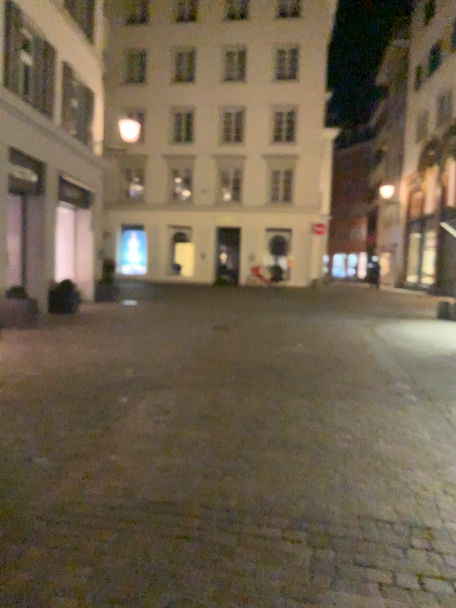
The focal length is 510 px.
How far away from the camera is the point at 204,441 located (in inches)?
151

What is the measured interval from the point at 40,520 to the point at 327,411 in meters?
2.74

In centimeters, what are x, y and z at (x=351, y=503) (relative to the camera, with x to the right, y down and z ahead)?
(72, 119, 296)

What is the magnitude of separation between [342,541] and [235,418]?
1886mm

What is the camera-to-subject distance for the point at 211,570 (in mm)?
2285

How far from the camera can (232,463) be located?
3.45 m

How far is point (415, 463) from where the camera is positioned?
3629mm

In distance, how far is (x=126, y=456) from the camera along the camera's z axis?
353 cm

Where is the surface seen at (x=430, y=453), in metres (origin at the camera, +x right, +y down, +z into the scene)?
(1.51, 1.16, 3.82)

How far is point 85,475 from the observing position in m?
3.22

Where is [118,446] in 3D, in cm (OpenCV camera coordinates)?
(-78, 107, 370)

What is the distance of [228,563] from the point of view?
234 centimetres

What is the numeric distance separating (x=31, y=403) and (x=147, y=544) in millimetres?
2517

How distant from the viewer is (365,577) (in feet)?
7.56

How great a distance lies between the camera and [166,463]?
3426 millimetres
